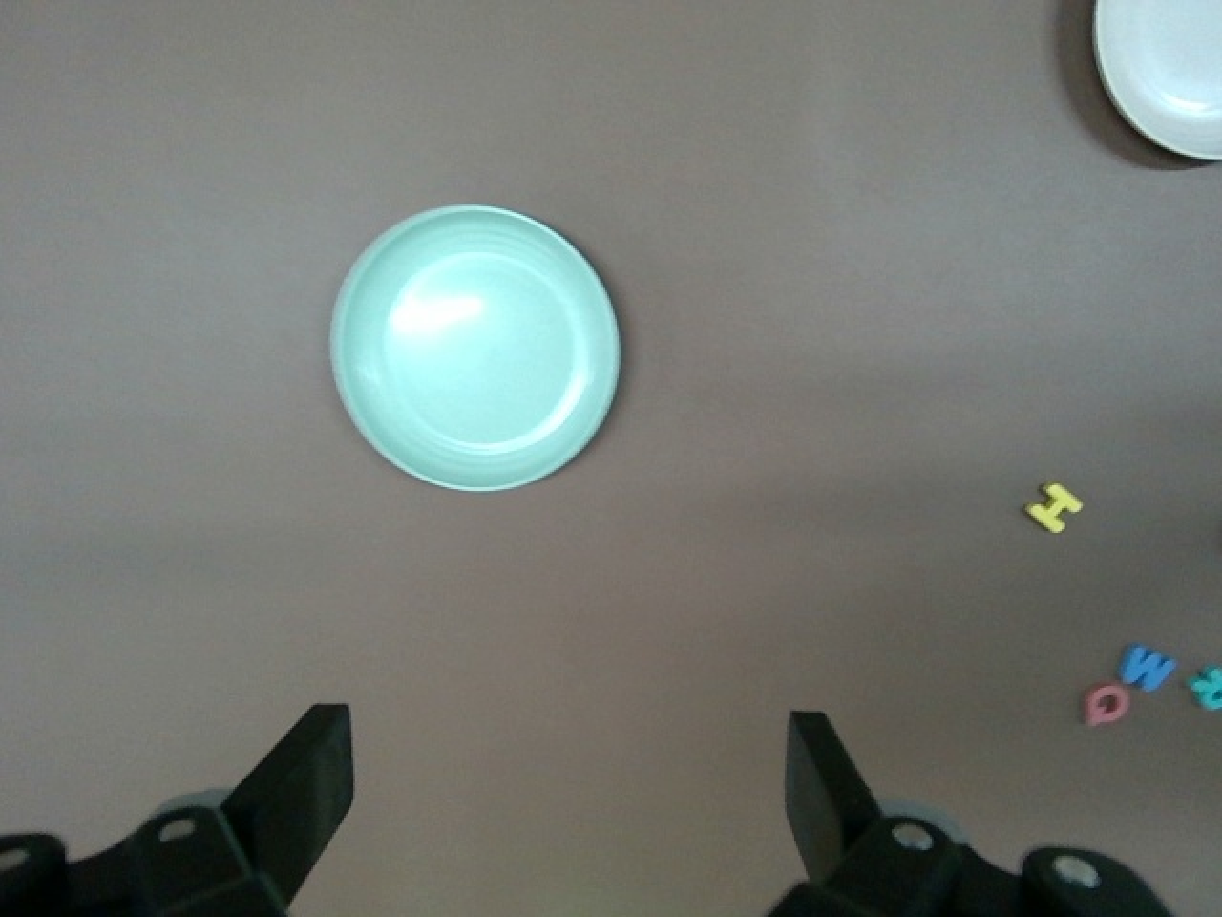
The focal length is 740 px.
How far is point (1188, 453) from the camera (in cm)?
57.8
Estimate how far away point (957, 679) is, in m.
0.609
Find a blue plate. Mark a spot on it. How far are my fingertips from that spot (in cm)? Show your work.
Where the fingertips would meet: pixel (570, 746), depth ≈ 16.4 cm
Blue plate: pixel (472, 329), depth ≈ 54.1 cm
Forward = object depth - fingertip depth = 54.1 - 16.4 = 37.7 cm
Right of the fingertips ≈ -9.5 cm
Down from the fingertips ≈ -16.2 cm
Straight-line distance = √(forward² + right² + down²) = √(37.7² + (-9.5)² + (-16.2)²) = 42.1 cm
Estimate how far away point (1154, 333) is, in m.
0.558
